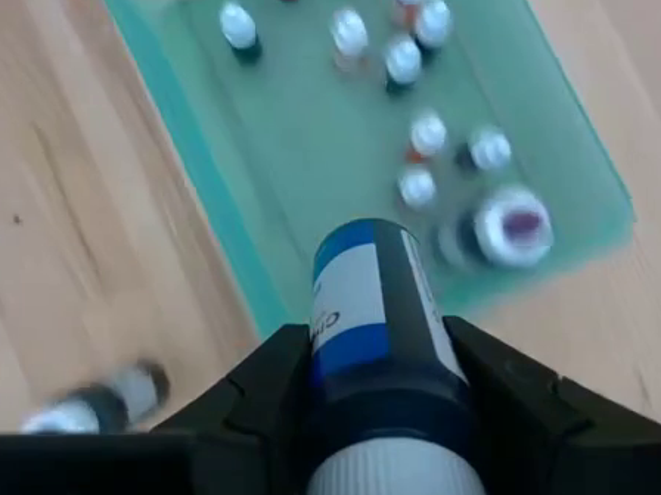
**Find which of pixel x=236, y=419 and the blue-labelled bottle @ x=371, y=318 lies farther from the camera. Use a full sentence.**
Seen from the camera, of pixel x=236, y=419 and the blue-labelled bottle @ x=371, y=318 the further one is the blue-labelled bottle @ x=371, y=318.

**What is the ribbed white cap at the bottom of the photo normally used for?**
It is used to close a bottle and keep its contents from spilling.

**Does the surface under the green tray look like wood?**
Yes, it does

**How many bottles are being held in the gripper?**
One bottle

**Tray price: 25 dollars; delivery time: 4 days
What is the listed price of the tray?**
The listed price of the tray is 25 dollars.

